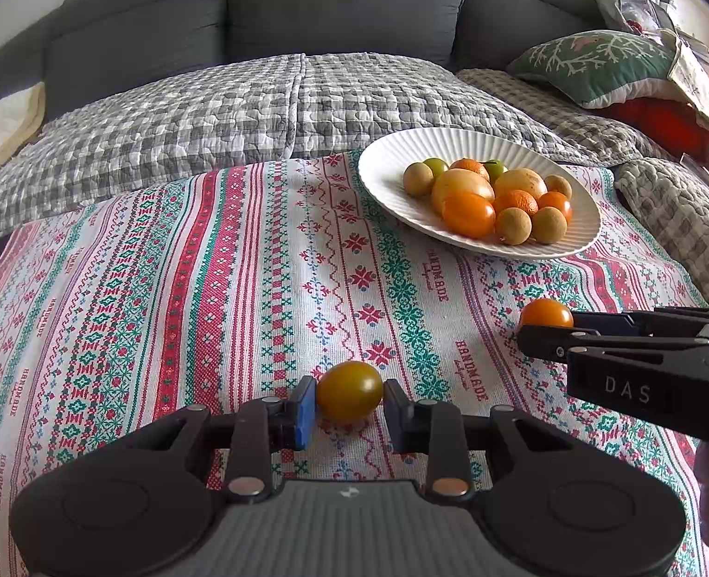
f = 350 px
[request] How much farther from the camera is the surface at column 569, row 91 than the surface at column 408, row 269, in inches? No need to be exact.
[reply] 8
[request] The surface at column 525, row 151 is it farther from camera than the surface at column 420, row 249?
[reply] Yes.
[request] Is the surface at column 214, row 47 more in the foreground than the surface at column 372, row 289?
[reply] No.
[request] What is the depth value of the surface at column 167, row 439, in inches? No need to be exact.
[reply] 3
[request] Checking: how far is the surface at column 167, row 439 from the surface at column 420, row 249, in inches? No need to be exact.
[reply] 8
